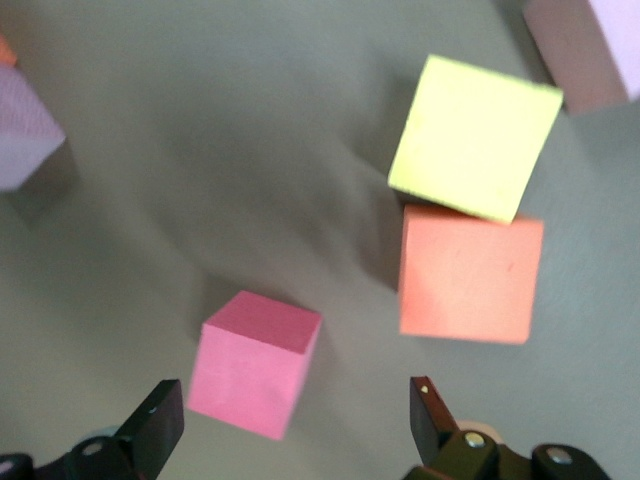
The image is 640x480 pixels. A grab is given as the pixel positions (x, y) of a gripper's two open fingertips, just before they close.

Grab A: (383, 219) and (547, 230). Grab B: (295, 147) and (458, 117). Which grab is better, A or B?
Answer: A

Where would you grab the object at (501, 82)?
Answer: [[370, 198], [546, 203]]

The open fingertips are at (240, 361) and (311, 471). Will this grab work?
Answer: No

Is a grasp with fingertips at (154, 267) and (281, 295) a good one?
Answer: No

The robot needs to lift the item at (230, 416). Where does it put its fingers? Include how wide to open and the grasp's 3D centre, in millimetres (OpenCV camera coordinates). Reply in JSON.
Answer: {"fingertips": [[218, 299], [298, 412]], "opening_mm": 90, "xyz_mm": [-41, 74, 247]}

